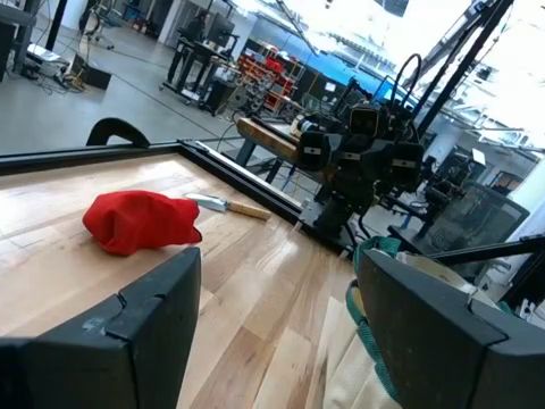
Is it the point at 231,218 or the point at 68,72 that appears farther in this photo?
the point at 68,72

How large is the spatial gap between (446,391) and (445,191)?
2655 millimetres

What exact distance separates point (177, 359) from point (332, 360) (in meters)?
0.365

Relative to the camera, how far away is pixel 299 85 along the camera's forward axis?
14.326 ft

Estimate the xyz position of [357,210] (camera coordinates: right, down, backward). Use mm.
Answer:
(168, 13, -751)

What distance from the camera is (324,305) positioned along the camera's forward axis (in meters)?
0.516

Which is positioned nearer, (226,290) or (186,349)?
(186,349)

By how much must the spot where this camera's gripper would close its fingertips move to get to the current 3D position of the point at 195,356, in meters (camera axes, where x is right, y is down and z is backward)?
(-0.070, 0.113, -0.206)

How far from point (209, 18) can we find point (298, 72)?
1290mm

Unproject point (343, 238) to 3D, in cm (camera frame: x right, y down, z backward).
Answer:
(14.3, 6.8, -76.3)

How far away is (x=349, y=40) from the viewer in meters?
4.390

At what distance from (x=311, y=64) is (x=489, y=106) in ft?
6.736

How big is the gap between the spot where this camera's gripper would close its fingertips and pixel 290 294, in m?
0.394

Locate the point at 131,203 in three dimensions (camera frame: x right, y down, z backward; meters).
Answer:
(-0.149, -0.001, -0.377)

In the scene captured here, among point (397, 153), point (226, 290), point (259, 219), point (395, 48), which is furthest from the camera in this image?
point (395, 48)

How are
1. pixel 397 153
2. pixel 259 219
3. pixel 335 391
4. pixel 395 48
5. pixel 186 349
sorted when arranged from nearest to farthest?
pixel 186 349 < pixel 335 391 < pixel 397 153 < pixel 259 219 < pixel 395 48

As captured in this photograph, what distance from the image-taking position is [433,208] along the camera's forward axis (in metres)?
2.353

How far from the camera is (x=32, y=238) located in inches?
13.25

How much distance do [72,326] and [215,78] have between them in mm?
4506

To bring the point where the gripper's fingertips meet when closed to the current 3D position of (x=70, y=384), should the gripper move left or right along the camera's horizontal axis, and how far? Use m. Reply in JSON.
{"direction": "left", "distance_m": 0.026}

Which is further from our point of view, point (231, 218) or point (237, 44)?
point (237, 44)

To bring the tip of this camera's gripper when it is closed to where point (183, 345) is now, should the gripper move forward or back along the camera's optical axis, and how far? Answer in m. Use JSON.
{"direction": "back", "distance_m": 0.024}

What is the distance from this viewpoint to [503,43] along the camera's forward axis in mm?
4053

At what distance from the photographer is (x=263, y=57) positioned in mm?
4465

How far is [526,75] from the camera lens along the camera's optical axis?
13.374 feet

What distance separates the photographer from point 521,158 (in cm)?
422.3

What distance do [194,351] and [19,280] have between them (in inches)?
6.25
